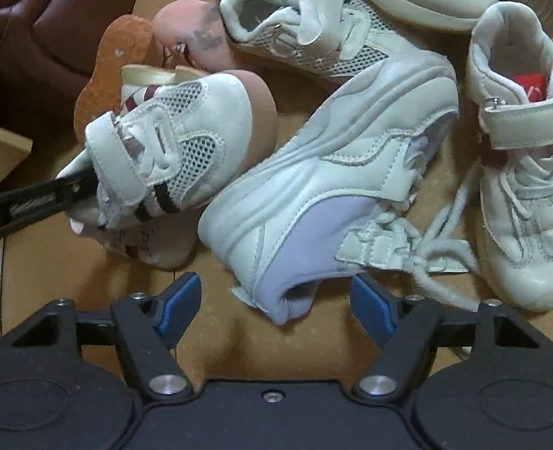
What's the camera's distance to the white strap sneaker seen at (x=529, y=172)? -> 12.8cm or so.
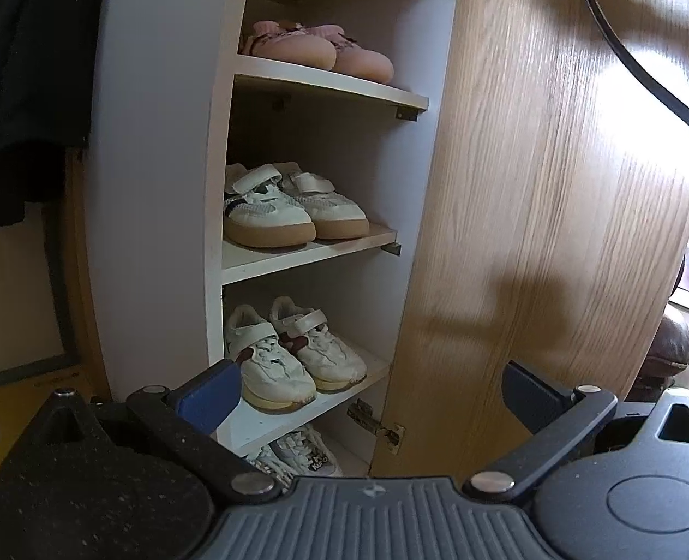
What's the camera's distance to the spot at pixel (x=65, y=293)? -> 77.8cm or so.
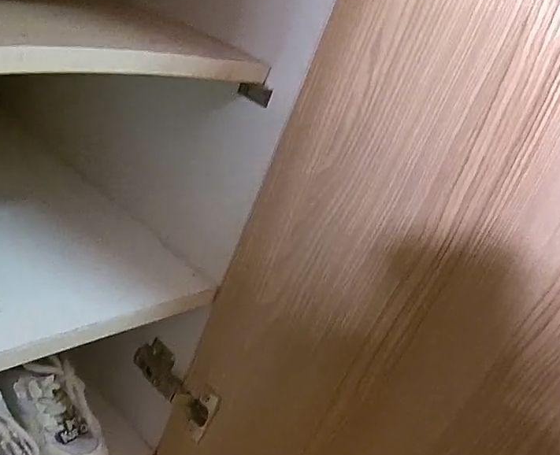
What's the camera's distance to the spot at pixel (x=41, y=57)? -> 27.6cm or so.
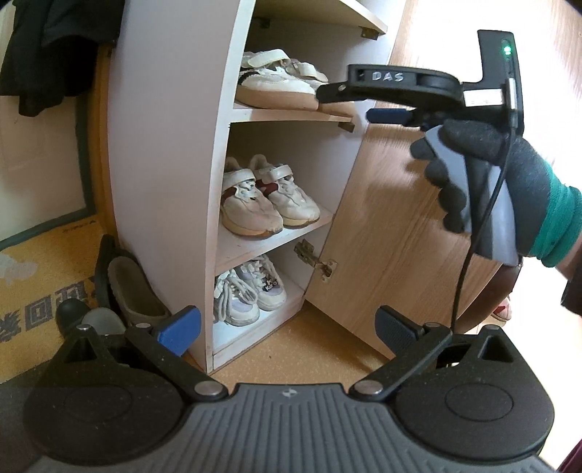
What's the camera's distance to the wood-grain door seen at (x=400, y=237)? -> 42.2cm or so.
